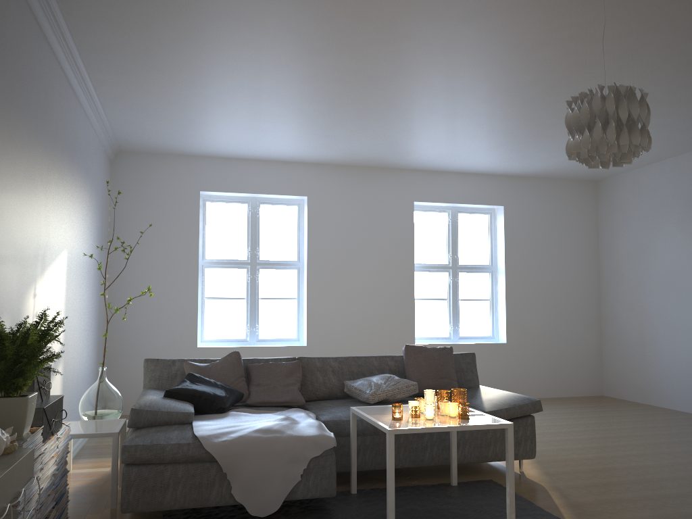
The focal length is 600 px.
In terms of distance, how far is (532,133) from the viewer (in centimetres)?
577

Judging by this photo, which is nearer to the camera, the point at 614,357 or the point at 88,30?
the point at 88,30

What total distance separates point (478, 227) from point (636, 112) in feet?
17.0

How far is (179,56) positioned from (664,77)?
348 centimetres

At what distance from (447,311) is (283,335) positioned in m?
2.08

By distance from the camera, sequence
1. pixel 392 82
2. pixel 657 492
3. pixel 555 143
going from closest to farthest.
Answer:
1. pixel 657 492
2. pixel 392 82
3. pixel 555 143

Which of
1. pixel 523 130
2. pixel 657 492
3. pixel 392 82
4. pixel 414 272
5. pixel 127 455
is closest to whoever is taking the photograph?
pixel 127 455

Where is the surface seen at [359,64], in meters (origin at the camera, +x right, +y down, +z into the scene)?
(0.10, -1.42, 4.17)

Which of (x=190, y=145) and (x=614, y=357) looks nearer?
(x=190, y=145)

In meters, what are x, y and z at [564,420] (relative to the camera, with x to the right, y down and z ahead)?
(2.16, 1.50, 5.93)

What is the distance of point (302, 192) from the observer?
690 cm

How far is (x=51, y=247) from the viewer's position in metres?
3.76

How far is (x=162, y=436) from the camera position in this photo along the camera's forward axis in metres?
3.09

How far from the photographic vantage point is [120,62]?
4131 millimetres

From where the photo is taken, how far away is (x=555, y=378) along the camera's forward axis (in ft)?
24.8

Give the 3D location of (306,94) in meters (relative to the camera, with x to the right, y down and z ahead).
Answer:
(-0.31, -1.38, 4.73)

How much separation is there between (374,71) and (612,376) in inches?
209

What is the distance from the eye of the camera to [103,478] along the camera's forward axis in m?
3.85

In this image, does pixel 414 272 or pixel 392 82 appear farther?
pixel 414 272

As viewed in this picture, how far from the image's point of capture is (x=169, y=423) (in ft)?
10.8

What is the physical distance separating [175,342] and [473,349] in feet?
11.5

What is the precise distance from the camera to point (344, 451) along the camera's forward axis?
3663 mm

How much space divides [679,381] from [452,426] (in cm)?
472
